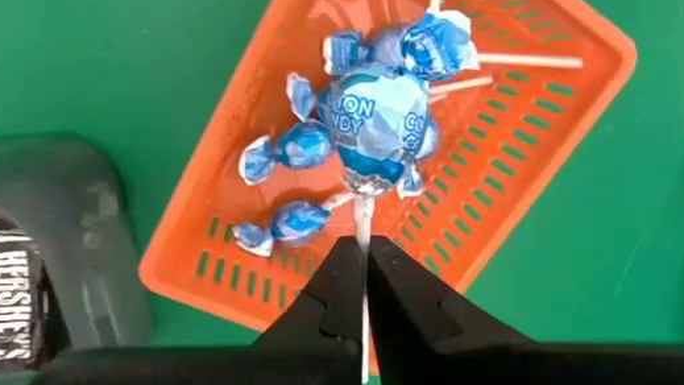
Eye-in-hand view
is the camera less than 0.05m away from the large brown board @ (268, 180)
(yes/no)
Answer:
not in frame
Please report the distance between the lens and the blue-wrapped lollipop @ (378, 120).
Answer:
0.084m
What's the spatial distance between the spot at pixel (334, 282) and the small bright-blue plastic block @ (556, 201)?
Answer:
not in view
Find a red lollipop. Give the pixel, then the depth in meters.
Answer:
not in frame
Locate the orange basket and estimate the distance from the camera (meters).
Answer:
(529, 99), 0.175m
